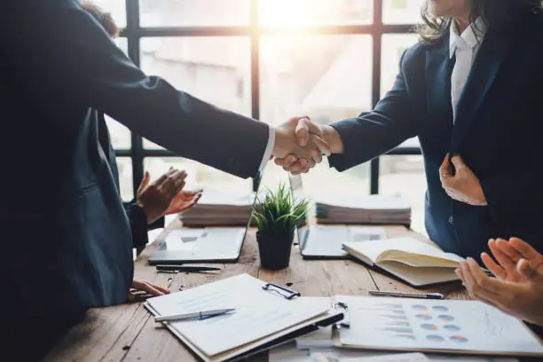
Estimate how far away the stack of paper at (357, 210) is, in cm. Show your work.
Opposite edges: (315, 209), (411, 210)
Physical span parallel to the image plane ≈ 36.6 cm
Span in pixels = √((411 - 315)² + (210 - 209)²) = 96 px
Focal length ≈ 520 px
Depth = focal length × physical span / span in pixels = 520 × 36.6 / 96 = 198.2 cm
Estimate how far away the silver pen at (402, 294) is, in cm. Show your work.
Opposite edges: (368, 293), (444, 296)
Physical span parallel to the image plane ≈ 16.9 cm
Span in pixels = √((444 - 368)² + (296 - 293)²) = 76 px
Depth = focal length × physical span / span in pixels = 520 × 16.9 / 76 = 115.6 cm
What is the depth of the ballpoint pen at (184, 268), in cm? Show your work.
Opposite edges: (156, 267), (221, 269)
Physical span parallel to the image plane ≈ 17.4 cm
Span in pixels = √((221 - 156)² + (269 - 267)²) = 65 px
Depth = focal length × physical span / span in pixels = 520 × 17.4 / 65 = 139.2 cm
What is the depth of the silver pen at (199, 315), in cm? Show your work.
Opposite edges: (155, 320), (232, 311)
Physical span parallel to the image plane ≈ 14.9 cm
Span in pixels = √((232 - 155)² + (320 - 311)²) = 78 px
Depth = focal length × physical span / span in pixels = 520 × 14.9 / 78 = 99.3 cm
